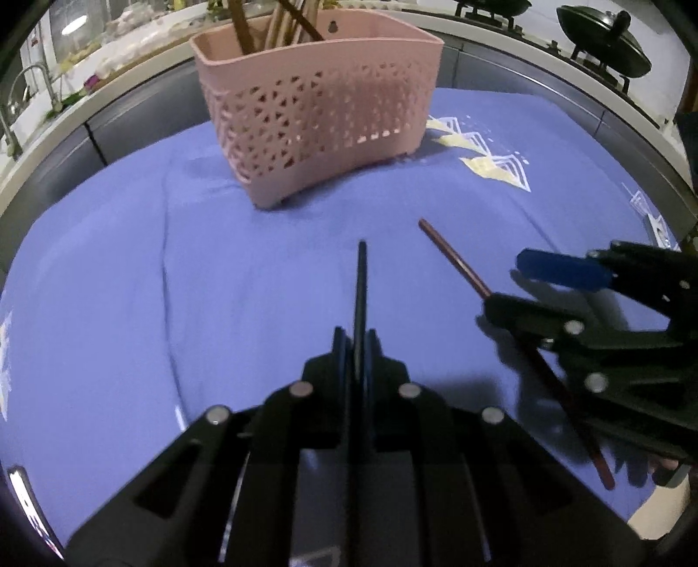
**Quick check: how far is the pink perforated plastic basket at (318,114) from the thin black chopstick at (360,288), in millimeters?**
104 millimeters.

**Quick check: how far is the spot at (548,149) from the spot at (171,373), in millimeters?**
433 millimeters.

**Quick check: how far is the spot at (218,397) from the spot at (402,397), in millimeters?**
90 millimeters.

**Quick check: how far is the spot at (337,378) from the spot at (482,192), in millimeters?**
182 millimeters.

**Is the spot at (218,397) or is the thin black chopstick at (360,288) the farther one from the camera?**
The thin black chopstick at (360,288).

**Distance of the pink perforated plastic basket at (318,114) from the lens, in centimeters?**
13.6 centimeters.

